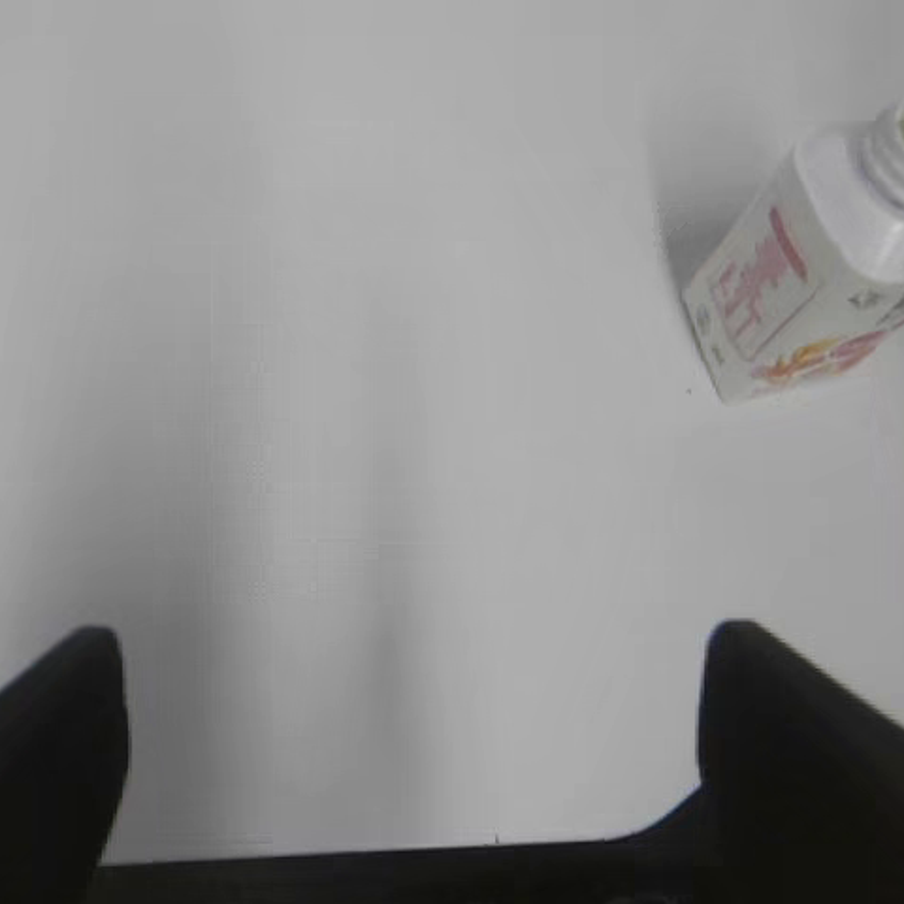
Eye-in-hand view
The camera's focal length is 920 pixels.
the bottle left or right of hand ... Right.
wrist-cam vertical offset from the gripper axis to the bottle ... 39mm up.
